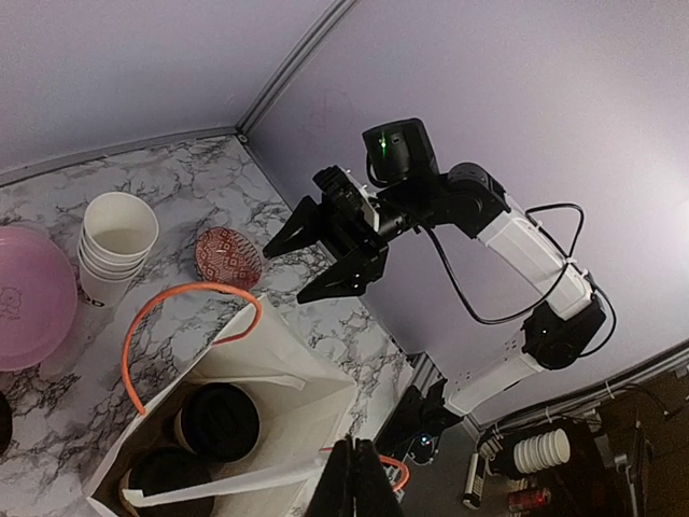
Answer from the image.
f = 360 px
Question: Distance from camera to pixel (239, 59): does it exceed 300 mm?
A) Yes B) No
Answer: A)

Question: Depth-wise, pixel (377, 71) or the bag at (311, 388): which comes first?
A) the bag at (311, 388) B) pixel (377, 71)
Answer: A)

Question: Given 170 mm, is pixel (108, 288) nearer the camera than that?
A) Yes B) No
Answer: B)

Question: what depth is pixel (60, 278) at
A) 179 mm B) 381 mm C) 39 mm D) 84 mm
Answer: B)

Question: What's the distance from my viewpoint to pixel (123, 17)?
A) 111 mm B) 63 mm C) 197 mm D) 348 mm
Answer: D)

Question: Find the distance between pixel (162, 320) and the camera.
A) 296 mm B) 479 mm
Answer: B)

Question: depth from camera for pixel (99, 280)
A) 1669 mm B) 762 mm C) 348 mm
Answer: C)

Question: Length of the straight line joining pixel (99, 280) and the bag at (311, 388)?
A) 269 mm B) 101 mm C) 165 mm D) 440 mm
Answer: A)

